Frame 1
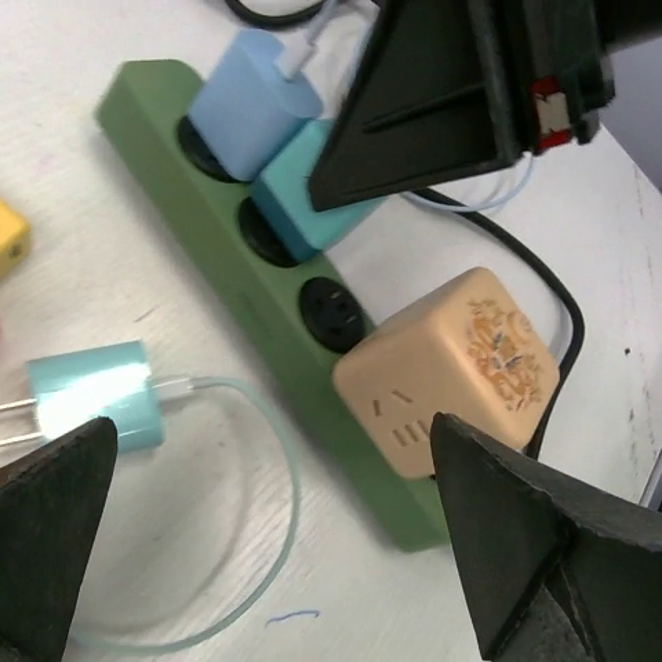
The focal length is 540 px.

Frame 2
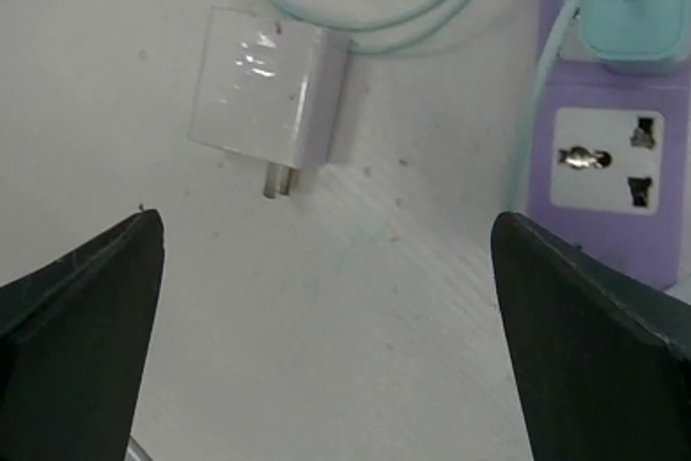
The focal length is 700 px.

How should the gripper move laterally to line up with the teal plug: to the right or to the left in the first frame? left
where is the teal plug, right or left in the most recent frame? right
